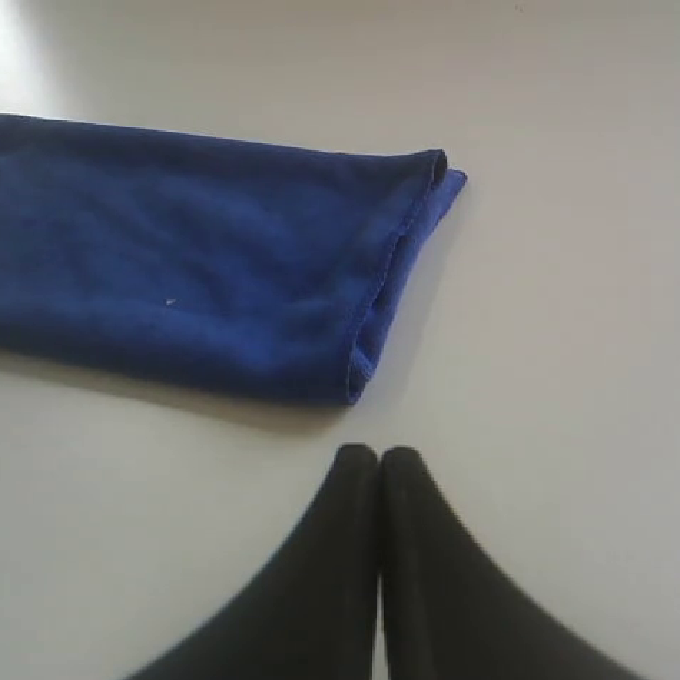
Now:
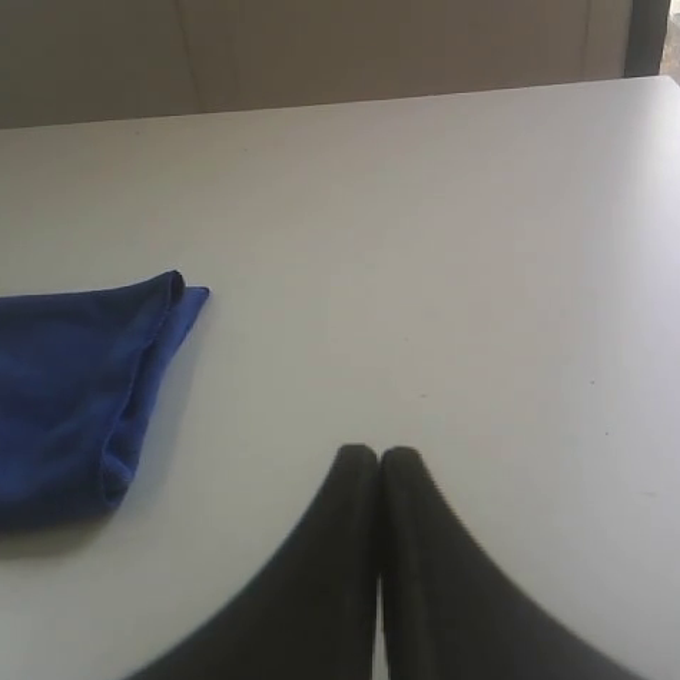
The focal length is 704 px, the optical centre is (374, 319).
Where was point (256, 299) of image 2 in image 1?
[520, 198]
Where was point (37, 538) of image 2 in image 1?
[275, 414]
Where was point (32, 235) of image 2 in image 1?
[288, 77]
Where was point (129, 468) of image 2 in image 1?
[371, 364]
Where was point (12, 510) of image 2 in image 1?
[256, 380]
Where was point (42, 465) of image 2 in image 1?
[288, 341]
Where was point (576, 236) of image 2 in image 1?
out of view
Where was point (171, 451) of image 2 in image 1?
[413, 355]
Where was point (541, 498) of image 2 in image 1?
out of view
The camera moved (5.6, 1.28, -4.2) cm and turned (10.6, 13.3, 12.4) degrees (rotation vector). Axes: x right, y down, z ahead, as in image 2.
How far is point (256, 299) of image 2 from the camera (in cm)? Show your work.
Same point in image 1: (520, 198)
Lens distortion: small
Corrected for the turn = (520, 198) rotated by (-10.6, -13.3, -12.4) degrees = (340, 320)
Parallax in x = 340 - 256 = 84 px
Pixels from centre = 340 - 374 = -34 px
Depth = (focal length * move right - pixels from centre * move ahead) / parallax = (704 * 5.6 - (-34) * (-4.2)) / 84 = (3942.4 - 142.8) / 84 = 3799.6 / 84 = 45.2 cm
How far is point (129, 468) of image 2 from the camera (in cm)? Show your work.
Same point in image 1: (371, 364)
Lens distortion: small
Corrected for the turn = (371, 364) rotated by (-10.6, -13.3, -12.4) degrees = (228, 518)
Parallax in x = 228 - 129 = 99 px
Pixels from centre = 228 - 374 = -146 px
Depth = (focal length * move right - pixels from centre * move ahead) / parallax = (704 * 5.6 - (-146) * (-4.2)) / 99 = (3942.4 - 613.2) / 99 = 3329.2 / 99 = 33.6 cm
